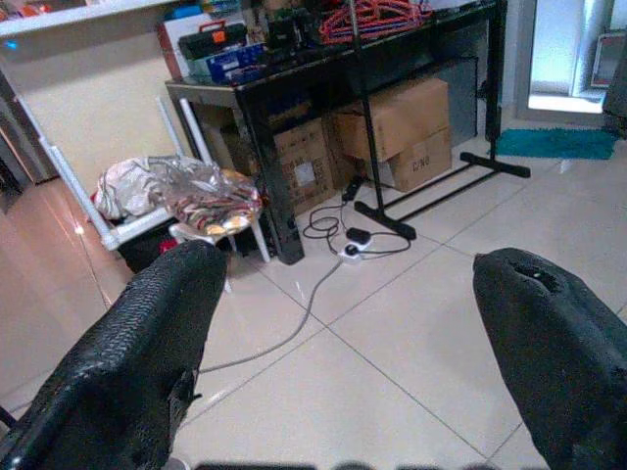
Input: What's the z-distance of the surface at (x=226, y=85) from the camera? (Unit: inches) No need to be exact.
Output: 47
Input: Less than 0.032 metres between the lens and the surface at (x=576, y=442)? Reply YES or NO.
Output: NO
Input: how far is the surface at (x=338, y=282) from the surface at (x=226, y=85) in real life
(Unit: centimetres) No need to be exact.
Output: 71
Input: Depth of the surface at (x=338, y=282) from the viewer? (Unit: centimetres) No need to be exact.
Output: 135
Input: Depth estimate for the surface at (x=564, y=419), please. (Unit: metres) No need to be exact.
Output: 0.07
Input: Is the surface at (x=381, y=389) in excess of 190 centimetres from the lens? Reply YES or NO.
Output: NO
